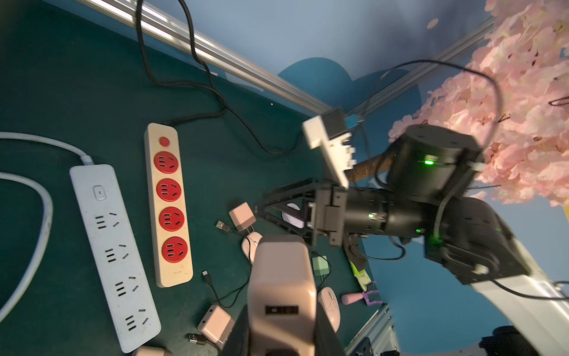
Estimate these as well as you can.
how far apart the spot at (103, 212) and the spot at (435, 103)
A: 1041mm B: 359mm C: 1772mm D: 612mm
D
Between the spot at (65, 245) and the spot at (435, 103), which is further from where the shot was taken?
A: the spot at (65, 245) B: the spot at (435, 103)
B
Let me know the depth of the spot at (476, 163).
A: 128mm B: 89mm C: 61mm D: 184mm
D
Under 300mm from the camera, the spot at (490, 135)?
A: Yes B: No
B
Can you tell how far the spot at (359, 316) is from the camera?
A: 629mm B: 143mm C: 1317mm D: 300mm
A
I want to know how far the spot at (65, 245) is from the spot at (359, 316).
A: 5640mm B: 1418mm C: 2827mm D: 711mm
D
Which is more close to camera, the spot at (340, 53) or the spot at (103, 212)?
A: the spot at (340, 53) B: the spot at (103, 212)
B
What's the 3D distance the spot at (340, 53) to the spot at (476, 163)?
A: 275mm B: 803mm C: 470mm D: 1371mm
C
